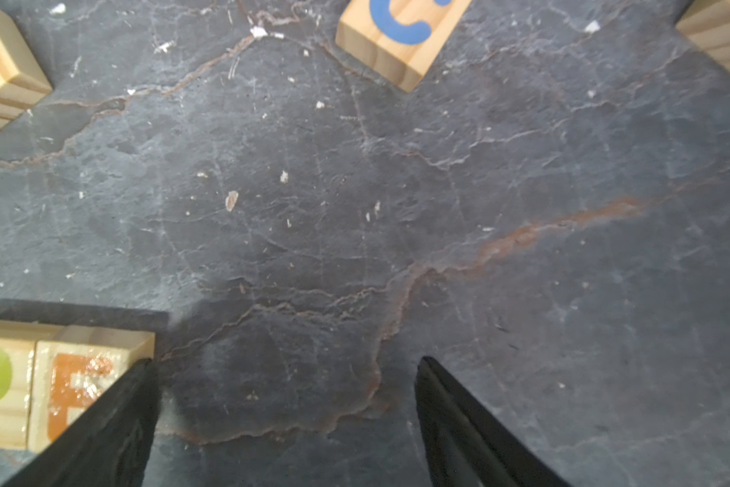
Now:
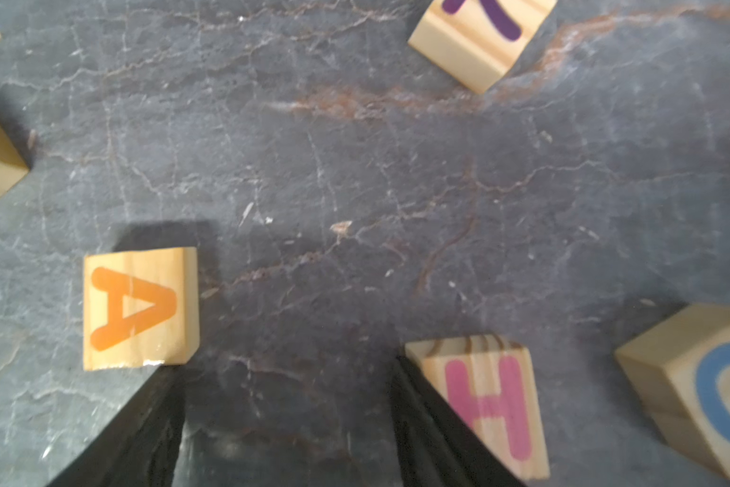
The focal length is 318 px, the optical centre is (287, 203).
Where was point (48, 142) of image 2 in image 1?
out of view
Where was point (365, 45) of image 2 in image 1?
out of view
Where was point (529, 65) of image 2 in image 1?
out of view
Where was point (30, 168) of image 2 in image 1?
out of view
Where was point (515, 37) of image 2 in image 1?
out of view
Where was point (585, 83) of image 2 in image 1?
out of view
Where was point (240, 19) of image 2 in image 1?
out of view
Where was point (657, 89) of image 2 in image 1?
out of view
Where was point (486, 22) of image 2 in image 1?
out of view
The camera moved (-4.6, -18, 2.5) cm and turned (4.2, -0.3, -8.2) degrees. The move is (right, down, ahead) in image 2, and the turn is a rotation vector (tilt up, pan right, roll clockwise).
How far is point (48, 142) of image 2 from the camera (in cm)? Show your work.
In image 1: out of view, so can't triangulate
Estimated depth ≈ 11.3 cm
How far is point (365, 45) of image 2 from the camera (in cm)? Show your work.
In image 1: out of view, so can't triangulate
Estimated depth ≈ 11.3 cm
